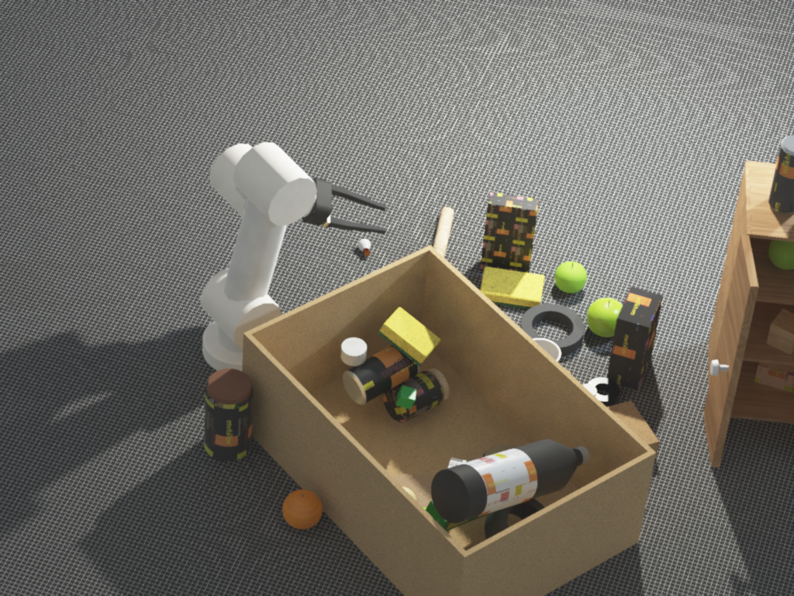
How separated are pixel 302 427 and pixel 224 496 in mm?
192

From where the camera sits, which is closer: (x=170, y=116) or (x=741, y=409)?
(x=741, y=409)

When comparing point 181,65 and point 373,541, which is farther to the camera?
point 181,65

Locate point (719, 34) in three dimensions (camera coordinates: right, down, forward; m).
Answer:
(0.671, -0.548, 5.500)

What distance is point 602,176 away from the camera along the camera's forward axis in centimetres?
514.4

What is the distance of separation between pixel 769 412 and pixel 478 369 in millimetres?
526

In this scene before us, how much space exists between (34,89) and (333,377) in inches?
38.71

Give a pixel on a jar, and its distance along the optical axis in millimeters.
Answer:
(426, 395), 4599 millimeters

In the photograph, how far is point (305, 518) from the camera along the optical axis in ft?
14.408

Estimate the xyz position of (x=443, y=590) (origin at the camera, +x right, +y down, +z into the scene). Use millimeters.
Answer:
(75, 467, 4219)

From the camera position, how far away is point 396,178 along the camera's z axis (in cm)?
510.0

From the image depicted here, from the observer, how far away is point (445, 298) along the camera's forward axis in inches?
183.01

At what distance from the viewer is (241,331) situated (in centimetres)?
460.4

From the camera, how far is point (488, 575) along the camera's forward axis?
4.199 meters

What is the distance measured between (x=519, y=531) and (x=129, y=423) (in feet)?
2.581

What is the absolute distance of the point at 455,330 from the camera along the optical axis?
15.303 ft

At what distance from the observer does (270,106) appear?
205.98 inches

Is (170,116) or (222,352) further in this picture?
(170,116)
